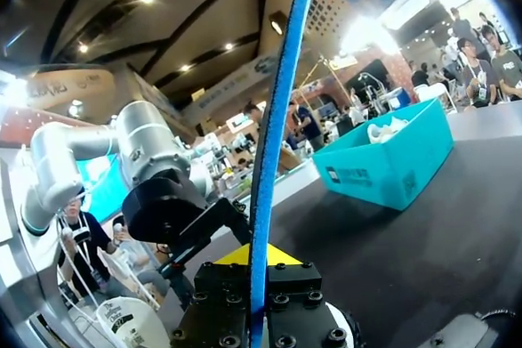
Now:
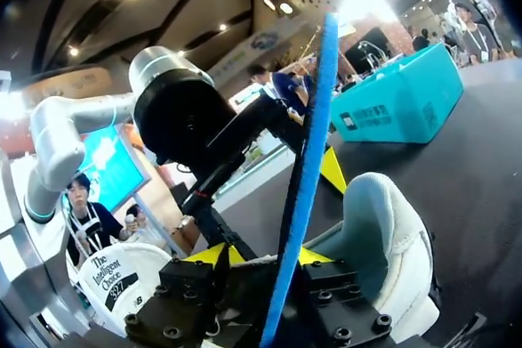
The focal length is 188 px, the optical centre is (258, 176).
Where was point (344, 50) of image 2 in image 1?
[344, 81]
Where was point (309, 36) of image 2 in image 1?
[311, 64]
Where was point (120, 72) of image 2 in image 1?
[124, 79]
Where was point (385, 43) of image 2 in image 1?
[385, 75]
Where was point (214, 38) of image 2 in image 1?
[220, 57]
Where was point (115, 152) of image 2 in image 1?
[109, 167]
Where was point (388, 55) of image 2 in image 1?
[386, 87]
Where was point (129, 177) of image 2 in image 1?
[120, 192]
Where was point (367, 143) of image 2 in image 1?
[348, 198]
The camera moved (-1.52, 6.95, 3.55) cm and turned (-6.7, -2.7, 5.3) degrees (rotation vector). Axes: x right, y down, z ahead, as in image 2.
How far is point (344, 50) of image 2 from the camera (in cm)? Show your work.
Same point in image 1: (344, 81)
Lens distortion: too large to triangulate
Depth ≈ 474.7 cm
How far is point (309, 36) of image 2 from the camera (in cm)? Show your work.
Same point in image 1: (311, 64)
Lens distortion: too large to triangulate
Depth ≈ 496.9 cm
